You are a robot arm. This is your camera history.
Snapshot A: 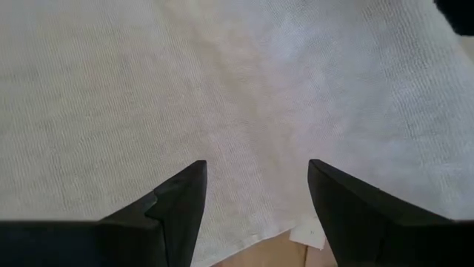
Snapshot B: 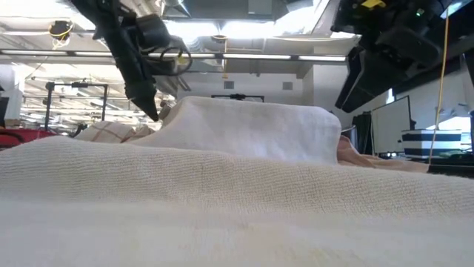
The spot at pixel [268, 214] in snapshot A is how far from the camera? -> 211 mm.
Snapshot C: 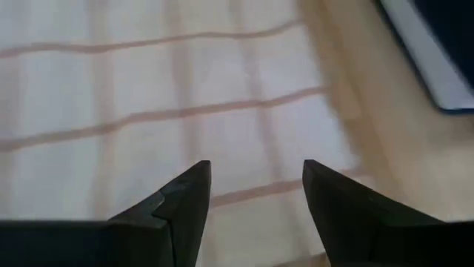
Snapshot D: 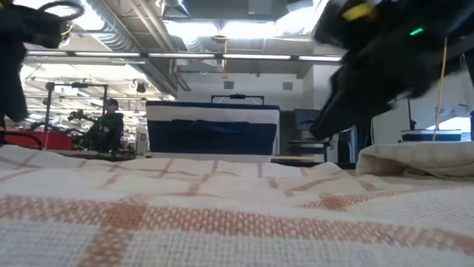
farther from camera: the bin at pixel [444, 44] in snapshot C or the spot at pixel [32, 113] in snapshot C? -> The bin at pixel [444, 44] in snapshot C.
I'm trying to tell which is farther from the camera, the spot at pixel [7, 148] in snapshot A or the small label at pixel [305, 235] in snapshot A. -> The small label at pixel [305, 235] in snapshot A.
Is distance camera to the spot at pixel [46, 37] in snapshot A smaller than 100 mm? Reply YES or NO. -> NO.
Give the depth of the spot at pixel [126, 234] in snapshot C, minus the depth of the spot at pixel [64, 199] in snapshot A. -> -129 mm.
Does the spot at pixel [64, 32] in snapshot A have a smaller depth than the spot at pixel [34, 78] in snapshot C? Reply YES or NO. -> NO.
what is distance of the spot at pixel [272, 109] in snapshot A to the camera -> 234 mm.
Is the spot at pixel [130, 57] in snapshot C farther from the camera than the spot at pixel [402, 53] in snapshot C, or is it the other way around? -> The spot at pixel [402, 53] in snapshot C.
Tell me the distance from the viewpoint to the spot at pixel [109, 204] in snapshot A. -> 175 mm.
